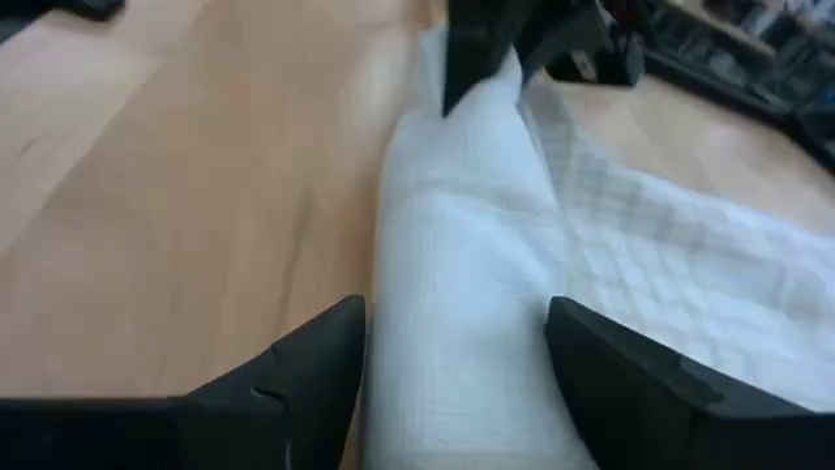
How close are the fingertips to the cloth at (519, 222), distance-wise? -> 4.2 cm
